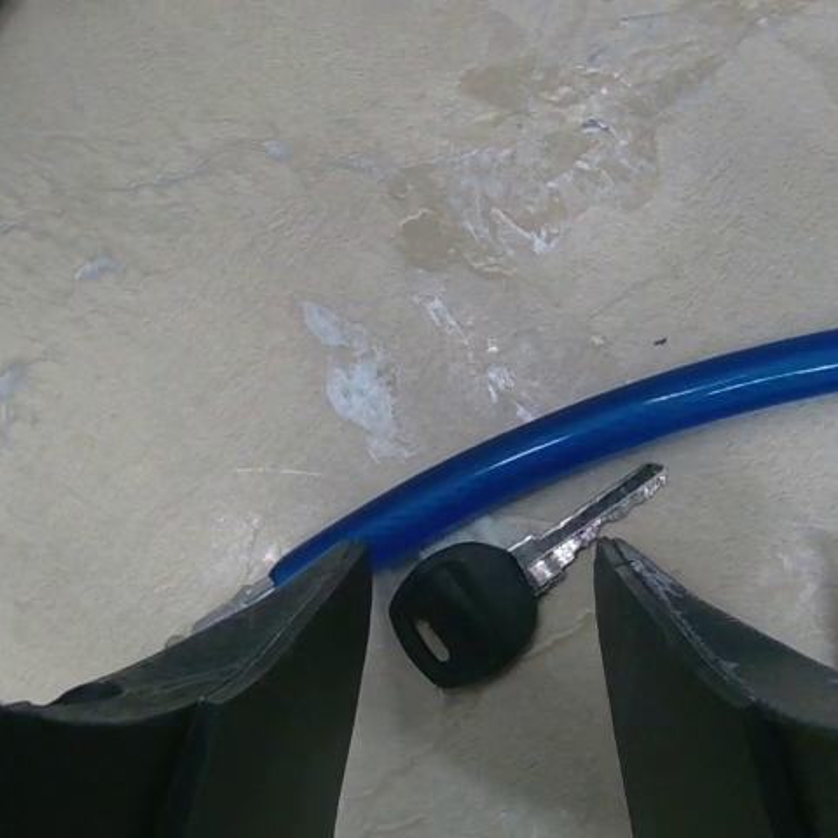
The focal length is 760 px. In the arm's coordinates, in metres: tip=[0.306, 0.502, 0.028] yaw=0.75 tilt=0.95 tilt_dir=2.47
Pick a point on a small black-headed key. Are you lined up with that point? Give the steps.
Small black-headed key: pixel (461, 610)
Where the gripper would land if it went straight down: (483, 562)
Gap right in the image ≈ -0.005 m
Gap up in the image ≈ -0.009 m
Image right, in the arm's axes = (cos(yaw), sin(yaw)) = (cos(0.75), sin(0.75)) = (0.732, 0.682)
Image up, in the arm's axes = (-sin(yaw), cos(yaw)) = (-0.682, 0.732)
Move = gap right × image right + gap up × image up = -0.005 × (0.732, 0.682) + (-0.009) × (-0.682, 0.732) = (0.002, -0.010) m
Goal = tip + move = (0.306, 0.502) + (0.002, -0.010) = (0.308, 0.492) m
Length of the move = √(0.002² + (-0.010)²) = 0.010 m
Lined up (within 0.02 m)? 0.010 < 0.02, so yes
